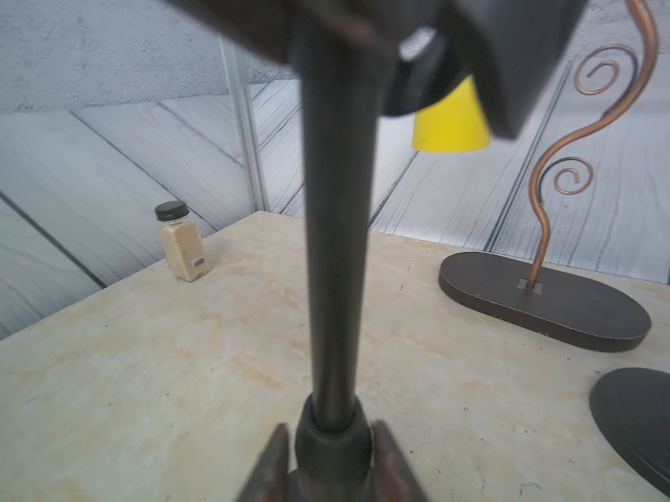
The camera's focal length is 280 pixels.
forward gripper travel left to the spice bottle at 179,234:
30.8 cm
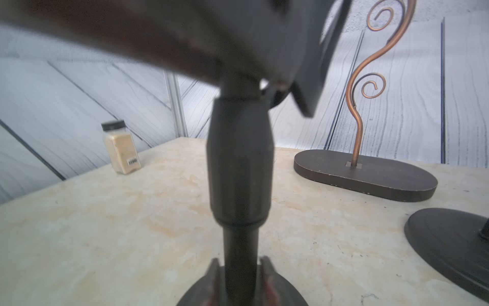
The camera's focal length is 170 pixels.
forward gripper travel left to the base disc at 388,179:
17.3 cm
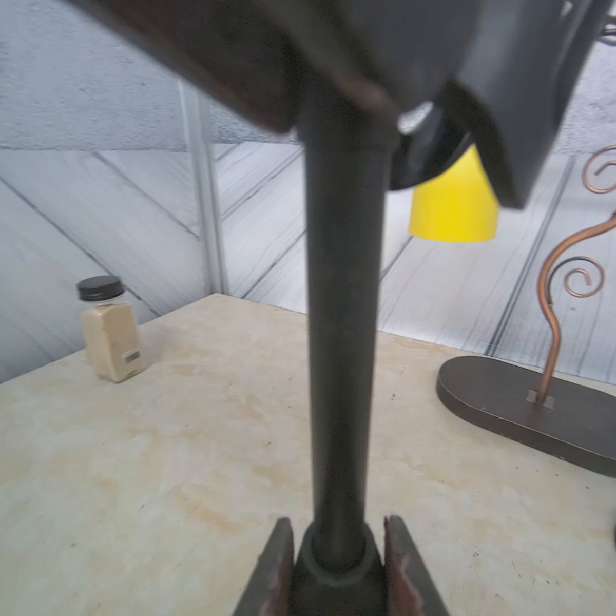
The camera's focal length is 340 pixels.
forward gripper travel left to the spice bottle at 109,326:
26.6 cm
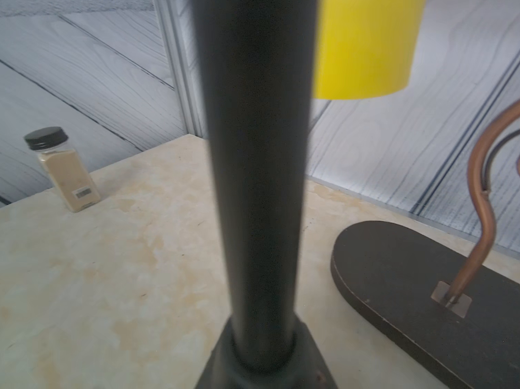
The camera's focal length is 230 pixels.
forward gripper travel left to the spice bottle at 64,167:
23.1 cm
